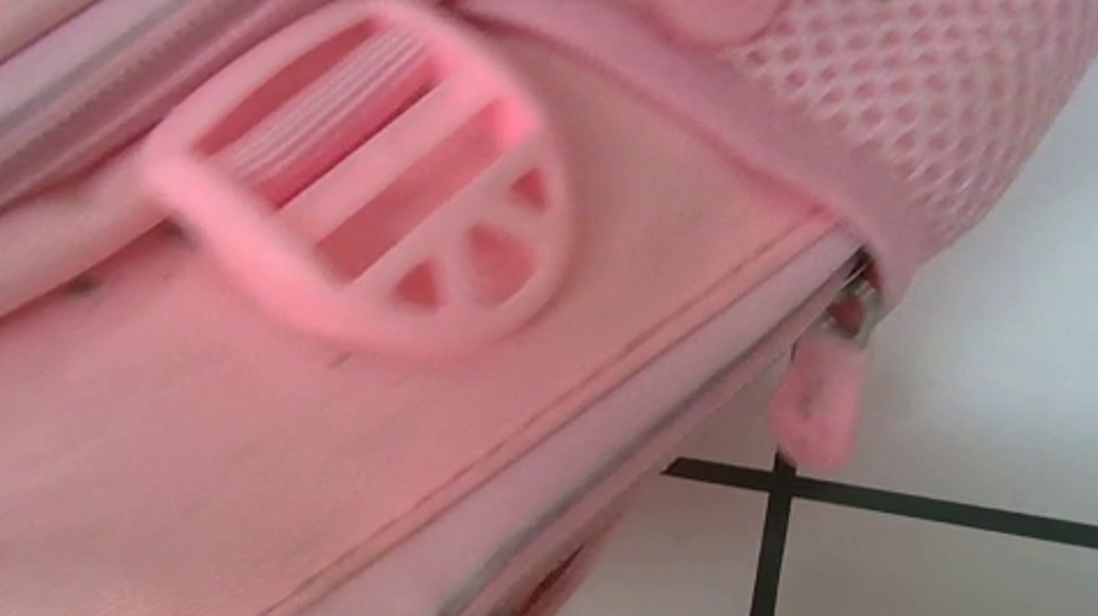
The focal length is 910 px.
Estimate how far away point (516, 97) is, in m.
0.087
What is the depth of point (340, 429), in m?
0.088
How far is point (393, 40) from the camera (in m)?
0.086
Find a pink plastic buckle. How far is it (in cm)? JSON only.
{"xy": [370, 170], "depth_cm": 8.6}
